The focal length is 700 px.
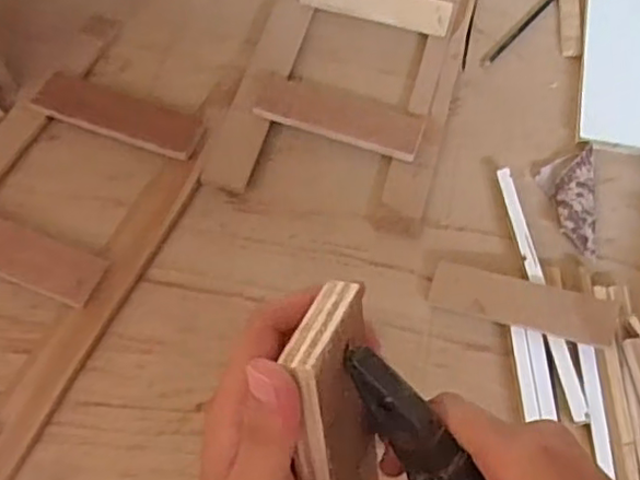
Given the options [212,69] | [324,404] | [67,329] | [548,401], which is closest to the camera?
[324,404]

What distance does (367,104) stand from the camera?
2.739ft

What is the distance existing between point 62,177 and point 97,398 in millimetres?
268

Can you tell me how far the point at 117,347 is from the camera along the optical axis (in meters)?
0.744

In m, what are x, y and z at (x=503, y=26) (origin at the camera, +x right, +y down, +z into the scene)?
(0.245, -0.284, 0.911)

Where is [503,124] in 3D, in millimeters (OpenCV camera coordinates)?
(226, -142, 842)

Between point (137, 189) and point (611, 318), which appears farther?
point (137, 189)

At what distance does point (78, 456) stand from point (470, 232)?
18.17 inches

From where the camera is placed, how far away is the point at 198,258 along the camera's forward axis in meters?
0.784

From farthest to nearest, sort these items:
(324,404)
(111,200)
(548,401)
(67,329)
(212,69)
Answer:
1. (212,69)
2. (111,200)
3. (67,329)
4. (548,401)
5. (324,404)

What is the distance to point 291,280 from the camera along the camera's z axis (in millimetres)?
769

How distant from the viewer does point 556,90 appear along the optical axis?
2.814 ft

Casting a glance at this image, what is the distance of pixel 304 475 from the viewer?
28.0 cm

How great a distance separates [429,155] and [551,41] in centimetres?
25.4

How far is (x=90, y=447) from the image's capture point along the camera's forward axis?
2.309ft

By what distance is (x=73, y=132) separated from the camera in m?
0.860

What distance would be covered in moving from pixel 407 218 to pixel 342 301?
52.3 centimetres

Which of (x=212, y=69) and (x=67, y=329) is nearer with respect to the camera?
(x=67, y=329)

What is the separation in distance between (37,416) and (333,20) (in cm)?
58.1

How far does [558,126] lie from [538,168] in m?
0.071

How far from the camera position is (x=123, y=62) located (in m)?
0.902

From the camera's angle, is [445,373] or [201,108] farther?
[201,108]

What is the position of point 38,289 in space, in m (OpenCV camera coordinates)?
(-0.284, 0.050, 0.750)
